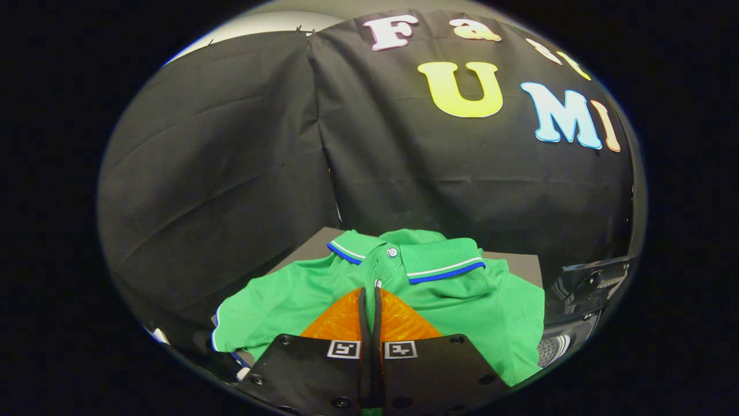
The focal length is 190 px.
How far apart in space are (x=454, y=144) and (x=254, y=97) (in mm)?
794

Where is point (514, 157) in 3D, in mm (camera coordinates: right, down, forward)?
(533, -256, 543)

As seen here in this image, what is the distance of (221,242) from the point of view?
0.502 metres

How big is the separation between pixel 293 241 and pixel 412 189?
570 mm

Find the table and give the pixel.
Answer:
[306,245]

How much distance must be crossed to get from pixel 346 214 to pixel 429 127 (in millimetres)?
598

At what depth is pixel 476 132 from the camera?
58.0 cm

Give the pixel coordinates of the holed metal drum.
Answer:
[553,349]

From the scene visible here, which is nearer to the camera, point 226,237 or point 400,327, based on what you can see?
point 400,327

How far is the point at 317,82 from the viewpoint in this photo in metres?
0.616

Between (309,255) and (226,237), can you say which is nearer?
(309,255)

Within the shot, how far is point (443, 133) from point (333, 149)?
46.1cm

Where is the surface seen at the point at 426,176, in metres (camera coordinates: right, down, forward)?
(0.218, -0.189, 0.754)

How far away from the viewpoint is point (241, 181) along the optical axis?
20.62 inches

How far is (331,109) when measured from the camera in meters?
0.678

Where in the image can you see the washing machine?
(583, 300)

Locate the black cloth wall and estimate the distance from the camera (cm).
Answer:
(242, 173), 52.2 cm

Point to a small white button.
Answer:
(392, 251)

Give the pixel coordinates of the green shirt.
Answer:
[462,312]

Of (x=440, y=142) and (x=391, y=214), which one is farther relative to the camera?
(x=391, y=214)

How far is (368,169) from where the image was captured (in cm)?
81.7

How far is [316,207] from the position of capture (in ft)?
2.591

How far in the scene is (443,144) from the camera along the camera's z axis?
0.658 m
